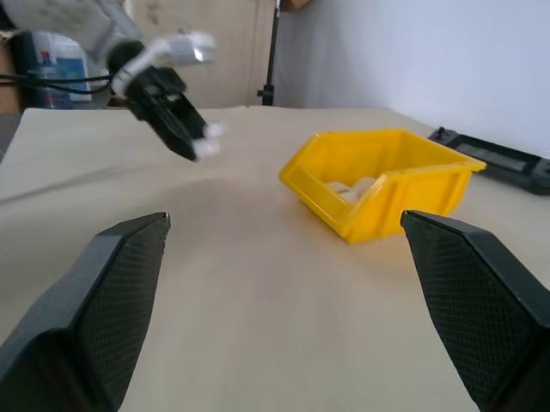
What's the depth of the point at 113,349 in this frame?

6.5 cm

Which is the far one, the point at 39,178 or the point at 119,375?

the point at 39,178

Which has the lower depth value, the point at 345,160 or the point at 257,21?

the point at 345,160

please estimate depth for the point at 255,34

102.4 cm

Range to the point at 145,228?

8.4 cm

